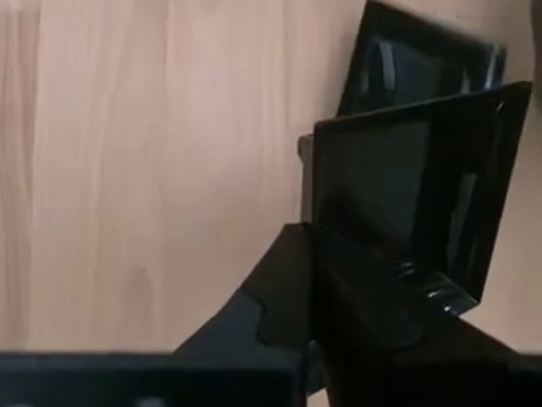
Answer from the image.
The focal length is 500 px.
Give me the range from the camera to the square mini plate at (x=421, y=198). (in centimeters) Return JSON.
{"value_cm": 11.4}
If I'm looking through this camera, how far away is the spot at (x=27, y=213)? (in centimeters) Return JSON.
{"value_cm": 17.6}
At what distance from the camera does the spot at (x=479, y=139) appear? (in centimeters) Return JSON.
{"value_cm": 11.2}
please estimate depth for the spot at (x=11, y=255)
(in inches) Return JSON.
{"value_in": 6.8}
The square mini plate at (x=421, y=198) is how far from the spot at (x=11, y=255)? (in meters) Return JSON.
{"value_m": 0.139}
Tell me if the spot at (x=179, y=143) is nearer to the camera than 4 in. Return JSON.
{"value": false}
